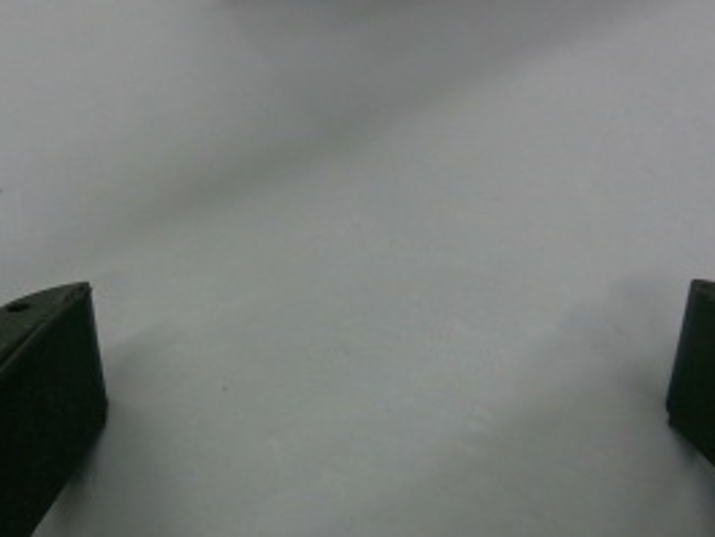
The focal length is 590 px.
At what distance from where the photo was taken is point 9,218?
0.109 metres

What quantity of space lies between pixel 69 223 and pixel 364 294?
5.7 centimetres

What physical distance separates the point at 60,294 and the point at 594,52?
0.121m

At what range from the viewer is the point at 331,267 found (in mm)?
107

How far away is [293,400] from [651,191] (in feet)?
0.264

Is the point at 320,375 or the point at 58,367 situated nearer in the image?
the point at 58,367

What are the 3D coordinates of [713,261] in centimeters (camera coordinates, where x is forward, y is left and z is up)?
(11.0, -6.6, 0.1)

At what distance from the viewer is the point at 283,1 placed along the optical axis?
0.455 feet

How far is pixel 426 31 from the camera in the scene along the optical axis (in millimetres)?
135

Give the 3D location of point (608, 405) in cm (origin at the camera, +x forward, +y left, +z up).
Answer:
(9.7, -4.1, -2.2)

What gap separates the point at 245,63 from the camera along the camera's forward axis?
129 millimetres

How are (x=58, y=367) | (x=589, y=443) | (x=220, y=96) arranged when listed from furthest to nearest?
(x=220, y=96)
(x=589, y=443)
(x=58, y=367)

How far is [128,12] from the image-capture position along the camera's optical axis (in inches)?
5.33

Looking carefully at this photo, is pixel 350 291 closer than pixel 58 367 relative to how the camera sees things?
No

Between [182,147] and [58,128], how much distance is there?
0.088ft

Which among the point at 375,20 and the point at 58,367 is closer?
the point at 58,367

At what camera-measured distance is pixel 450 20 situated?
13.8 cm

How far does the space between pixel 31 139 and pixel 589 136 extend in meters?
0.115

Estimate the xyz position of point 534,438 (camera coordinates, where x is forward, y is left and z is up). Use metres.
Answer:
(0.094, -0.028, -0.027)

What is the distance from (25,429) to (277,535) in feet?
0.128

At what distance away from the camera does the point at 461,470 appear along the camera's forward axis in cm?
9.1

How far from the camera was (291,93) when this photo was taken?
12.5 centimetres

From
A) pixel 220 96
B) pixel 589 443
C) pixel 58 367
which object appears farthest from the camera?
pixel 220 96
